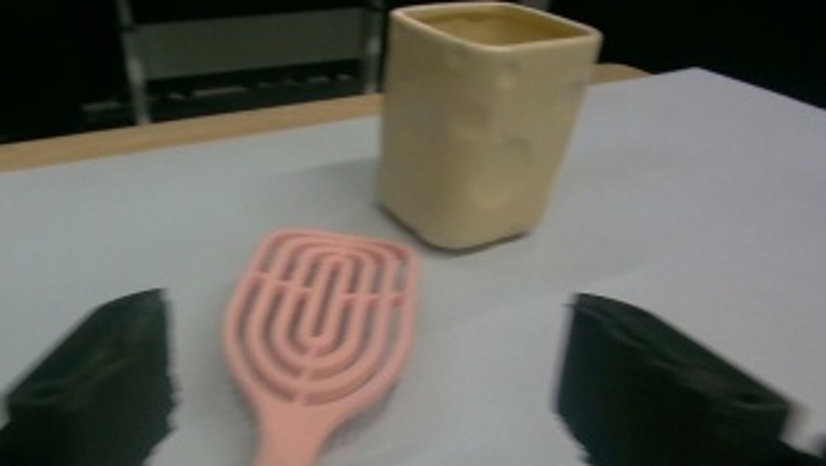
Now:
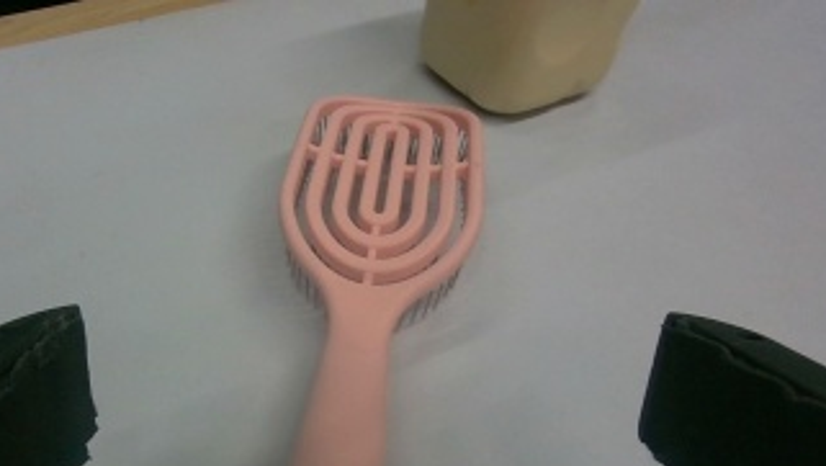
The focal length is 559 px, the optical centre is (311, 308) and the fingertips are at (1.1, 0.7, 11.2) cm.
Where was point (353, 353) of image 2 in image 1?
out of view
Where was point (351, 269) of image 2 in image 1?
[285, 388]
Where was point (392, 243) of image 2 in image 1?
[325, 365]
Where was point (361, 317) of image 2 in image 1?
[290, 434]
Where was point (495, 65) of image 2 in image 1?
[437, 208]
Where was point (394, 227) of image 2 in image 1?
[329, 350]
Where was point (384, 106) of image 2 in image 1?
[334, 239]
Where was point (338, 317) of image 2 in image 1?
[268, 434]
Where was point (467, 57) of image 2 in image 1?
[414, 200]
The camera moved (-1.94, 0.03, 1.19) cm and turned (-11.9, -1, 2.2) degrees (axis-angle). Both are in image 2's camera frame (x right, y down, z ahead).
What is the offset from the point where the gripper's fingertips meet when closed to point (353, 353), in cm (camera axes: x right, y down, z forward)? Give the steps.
Match in image 1: out of view, so can't triangulate
Estimated depth ≈ 17.0 cm
Right of the camera = (x − centre x) × depth ÷ focal length = (353 − 311) × 17.0 ÷ 559 = 1.3 cm
Down from the camera = (y − centre y) × depth ÷ focal length = (353 − 308) × 17.0 ÷ 559 = 1.4 cm
Offset = (right, down, depth) − fingertips = (1.3, 1.4, 17.0) − (1.1, 0.7, 11.2) = (0.2, 0.7, 5.8) cm
Between the fingers? no
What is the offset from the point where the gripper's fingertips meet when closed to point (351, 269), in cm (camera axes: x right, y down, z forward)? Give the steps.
Match in image 1: (285, 388)
Lens distortion: small
Without the rotation = (285, 388) rotated by (11.9, 1, -2.2) degrees = (296, 272)
Shift in x = 296 − 351 = -55 px
Pixels from centre = 296 − 311 = -15 px
Depth = (focal length × move right − pixels from centre × move ahead) ÷ shift = (559 × (-1.94) − (-15) × 1.19) ÷ (-55) = (-1084.46 − (-17.85)) ÷ (-55) = -1066.61 ÷ (-55) = 19.4 cm
Right of the camera = (x − centre x) × depth ÷ focal length = (351 − 311) × 19.4 ÷ 559 = 1.4 cm
Down from the camera = (y − centre y) × depth ÷ focal length = (269 − 308) × 19.4 ÷ 559 = -1.4 cm
Offset = (right, down, depth) − fingertips = (1.4, -1.4, 19.4) − (1.1, 0.7, 11.2) = (0.3, -2.1, 8.2) cm
Between the fingers? no
